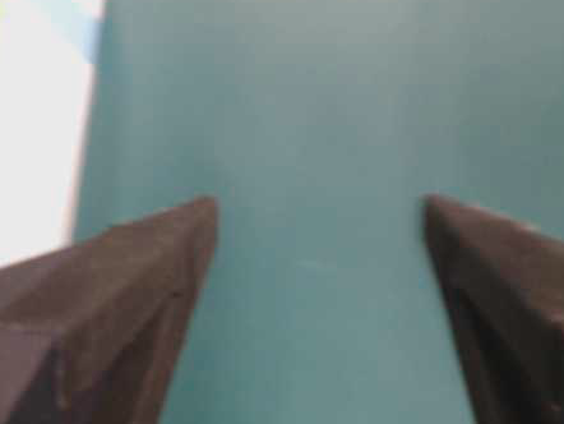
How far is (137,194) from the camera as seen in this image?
0.831 ft

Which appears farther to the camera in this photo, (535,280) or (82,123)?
(82,123)

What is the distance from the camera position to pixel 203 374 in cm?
23.8

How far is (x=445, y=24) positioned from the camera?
0.250m

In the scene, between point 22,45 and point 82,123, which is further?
point 82,123

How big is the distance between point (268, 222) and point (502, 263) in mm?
143

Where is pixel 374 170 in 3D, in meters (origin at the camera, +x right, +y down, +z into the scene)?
(0.028, -0.012, 0.243)

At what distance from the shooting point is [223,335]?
0.787ft

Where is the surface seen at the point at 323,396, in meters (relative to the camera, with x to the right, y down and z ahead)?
(0.012, 0.052, 0.231)

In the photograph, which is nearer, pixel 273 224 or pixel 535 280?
pixel 535 280

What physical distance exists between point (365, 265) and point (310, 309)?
0.068ft

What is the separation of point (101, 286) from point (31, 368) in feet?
0.072

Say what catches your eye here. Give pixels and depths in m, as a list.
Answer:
- board [29, 97]: 0.225 m

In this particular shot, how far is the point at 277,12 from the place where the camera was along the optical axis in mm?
259

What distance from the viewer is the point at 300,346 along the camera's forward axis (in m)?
0.235

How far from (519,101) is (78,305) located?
18.2 cm

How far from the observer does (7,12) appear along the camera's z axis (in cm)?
21.4

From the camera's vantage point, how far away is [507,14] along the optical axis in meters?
0.248
